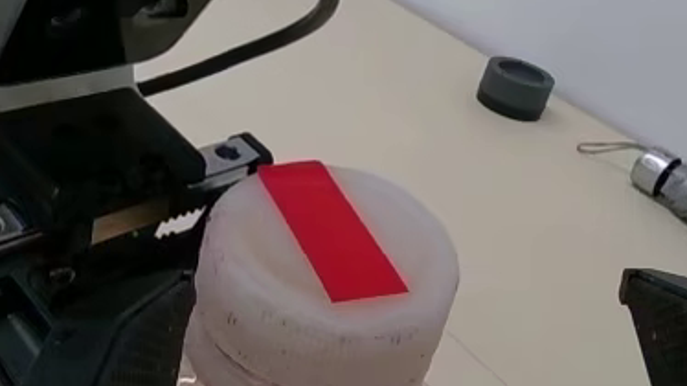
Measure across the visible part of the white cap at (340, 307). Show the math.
Real span ≈ 3.8 cm
Edges: (197, 275), (441, 330)
Span in pixels = √((441 − 197)² + (330 − 275)²) = 250 px
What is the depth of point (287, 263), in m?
0.107
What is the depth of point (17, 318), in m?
0.139
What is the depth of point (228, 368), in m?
0.109
